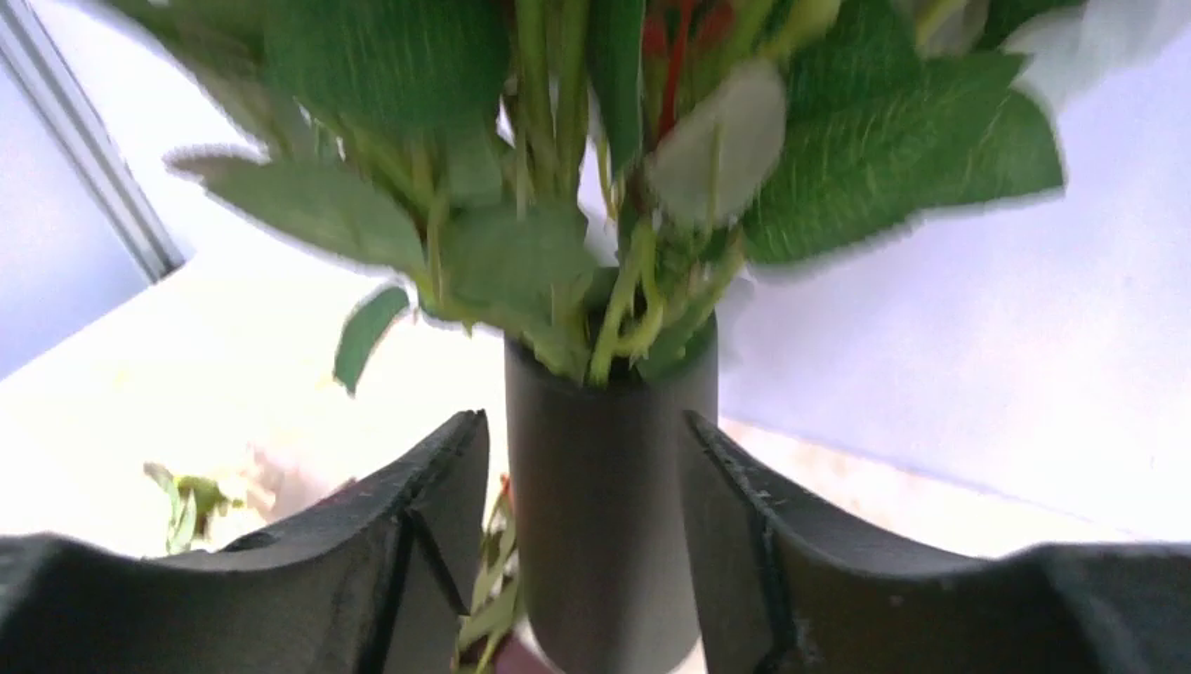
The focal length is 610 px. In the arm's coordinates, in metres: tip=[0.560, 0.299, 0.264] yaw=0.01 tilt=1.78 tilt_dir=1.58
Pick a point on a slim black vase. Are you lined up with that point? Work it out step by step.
Slim black vase: pixel (603, 562)
Where the gripper would land if it went straight down: (579, 425)
Error right in the image ≈ 0.003 m
Error up in the image ≈ 0.035 m (as if seen from straight overhead; perspective puts the point's pixel below the landing spot)
Image right, in the arm's axes = (cos(yaw), sin(yaw)) = (cos(0.01), sin(0.01)) = (1.000, 0.010)
Image up, in the arm's axes = (-sin(yaw), cos(yaw)) = (-0.010, 1.000)
Move = error right × image right + error up × image up = 0.003 × (1.000, 0.010) + 0.035 × (-0.010, 1.000) = (0.003, 0.035) m
Target = tip + move = (0.560, 0.299) + (0.003, 0.035) = (0.563, 0.334) m
Distance to move = √(0.003² + 0.035²) = 0.035 m
Lined up (within 0.02 m)? 0.035 ≥ 0.02, so no
